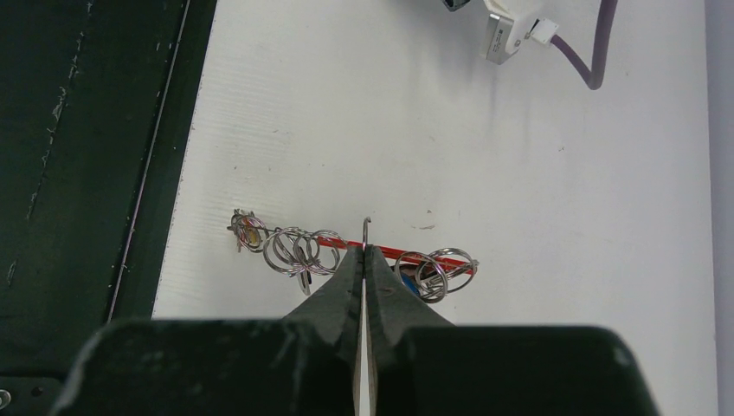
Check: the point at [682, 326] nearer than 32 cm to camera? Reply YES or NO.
NO
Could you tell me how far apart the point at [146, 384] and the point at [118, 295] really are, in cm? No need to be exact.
31
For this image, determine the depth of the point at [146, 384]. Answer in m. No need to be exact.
0.03
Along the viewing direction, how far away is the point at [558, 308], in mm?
428
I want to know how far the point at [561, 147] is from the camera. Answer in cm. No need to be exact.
46
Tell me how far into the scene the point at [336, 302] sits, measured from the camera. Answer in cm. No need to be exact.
9
